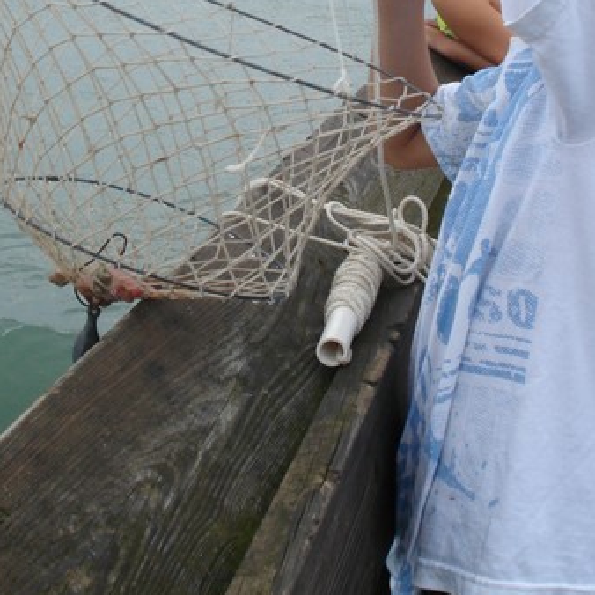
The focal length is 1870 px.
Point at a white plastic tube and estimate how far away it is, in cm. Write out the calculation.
Position in the image: (349, 305)
Edges: (328, 365), (368, 250)
Apparent span = √((368 - 328)² + (365 - 250)²) = 122 px
Real span ≈ 10.6 cm
Distance from the camera = focal length · real span / apparent span = 1870 · 10.6 / 122 = 162.5 cm
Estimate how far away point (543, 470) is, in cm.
139.9
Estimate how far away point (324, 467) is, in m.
1.40
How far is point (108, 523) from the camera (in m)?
1.36
